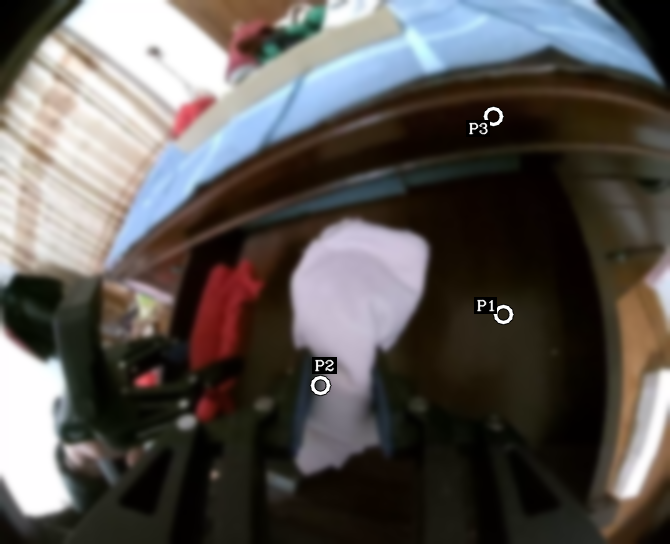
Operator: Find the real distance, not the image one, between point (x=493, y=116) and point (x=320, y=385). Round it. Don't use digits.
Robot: thirteen centimetres
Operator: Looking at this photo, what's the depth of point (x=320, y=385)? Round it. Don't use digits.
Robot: nine centimetres
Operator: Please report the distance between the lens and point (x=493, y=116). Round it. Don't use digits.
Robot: eight centimetres
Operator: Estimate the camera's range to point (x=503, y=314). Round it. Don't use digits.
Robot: sixteen centimetres
